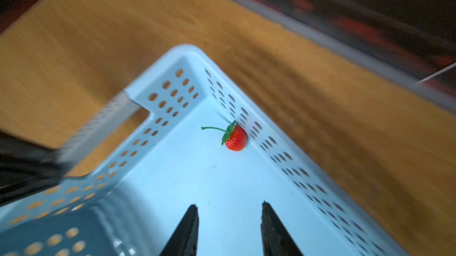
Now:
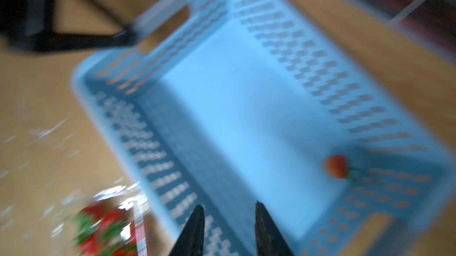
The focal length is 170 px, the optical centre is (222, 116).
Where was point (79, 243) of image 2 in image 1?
out of view
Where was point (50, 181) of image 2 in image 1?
out of view
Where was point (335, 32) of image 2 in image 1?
[339, 107]
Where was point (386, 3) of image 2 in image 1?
[399, 63]
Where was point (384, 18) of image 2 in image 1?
[399, 82]
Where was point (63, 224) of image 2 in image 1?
out of view
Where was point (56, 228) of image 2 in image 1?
out of view
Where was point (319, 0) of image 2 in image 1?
[314, 66]
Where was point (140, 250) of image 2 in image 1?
out of view
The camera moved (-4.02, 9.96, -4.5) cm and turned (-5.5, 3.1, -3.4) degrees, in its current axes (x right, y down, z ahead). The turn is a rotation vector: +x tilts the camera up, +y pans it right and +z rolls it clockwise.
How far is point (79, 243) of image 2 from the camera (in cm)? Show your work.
In image 1: out of view, so can't triangulate
Depth ≈ 21.3 cm
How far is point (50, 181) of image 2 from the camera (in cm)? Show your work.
In image 1: out of view, so can't triangulate
Depth ≈ 23.6 cm
